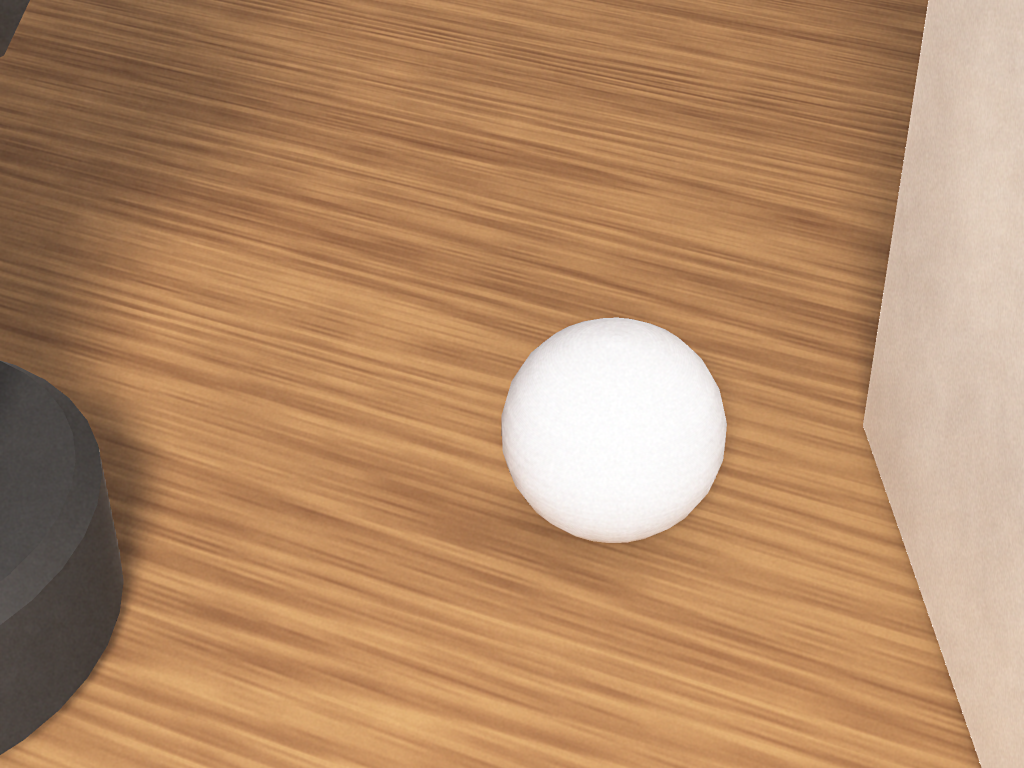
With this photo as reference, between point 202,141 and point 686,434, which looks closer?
point 686,434

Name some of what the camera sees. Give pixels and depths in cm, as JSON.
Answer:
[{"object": "ball", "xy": [613, 430], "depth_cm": 31.1}]

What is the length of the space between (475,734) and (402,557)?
1.87 inches

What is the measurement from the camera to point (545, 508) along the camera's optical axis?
0.324 m

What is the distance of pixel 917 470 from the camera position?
324mm

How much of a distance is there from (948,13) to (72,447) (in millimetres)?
172

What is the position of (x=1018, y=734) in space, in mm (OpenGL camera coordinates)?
(80, -56, -272)

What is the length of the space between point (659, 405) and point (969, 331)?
2.25 inches

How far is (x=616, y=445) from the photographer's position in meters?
0.311

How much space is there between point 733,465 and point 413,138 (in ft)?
0.512

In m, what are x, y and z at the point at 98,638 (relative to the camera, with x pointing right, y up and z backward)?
(-0.075, -0.046, -0.309)

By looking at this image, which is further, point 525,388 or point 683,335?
point 683,335

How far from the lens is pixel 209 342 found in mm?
393

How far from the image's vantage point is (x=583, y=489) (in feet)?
1.033

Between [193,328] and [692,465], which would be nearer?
[692,465]

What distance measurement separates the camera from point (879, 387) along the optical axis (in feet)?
1.148

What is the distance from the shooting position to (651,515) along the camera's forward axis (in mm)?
319

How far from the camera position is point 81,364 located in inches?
15.24
